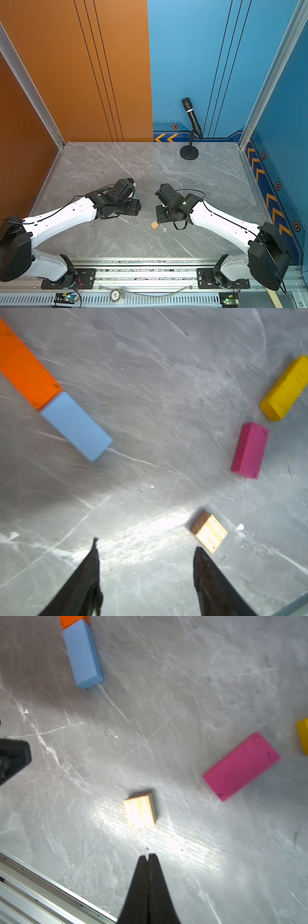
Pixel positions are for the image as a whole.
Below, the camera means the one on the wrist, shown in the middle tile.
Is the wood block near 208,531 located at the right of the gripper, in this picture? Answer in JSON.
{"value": true}

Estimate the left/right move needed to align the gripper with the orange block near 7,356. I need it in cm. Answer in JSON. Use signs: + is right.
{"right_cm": -11.9}

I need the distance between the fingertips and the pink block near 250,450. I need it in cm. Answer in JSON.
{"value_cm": 17.8}

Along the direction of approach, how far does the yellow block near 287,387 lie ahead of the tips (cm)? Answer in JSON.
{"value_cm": 17.7}

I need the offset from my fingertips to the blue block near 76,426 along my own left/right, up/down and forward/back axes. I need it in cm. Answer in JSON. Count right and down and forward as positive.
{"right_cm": -6.6, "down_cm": -4.2, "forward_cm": 9.1}

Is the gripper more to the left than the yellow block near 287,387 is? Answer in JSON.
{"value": true}

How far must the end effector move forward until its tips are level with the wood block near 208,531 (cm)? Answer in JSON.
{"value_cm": 7.5}

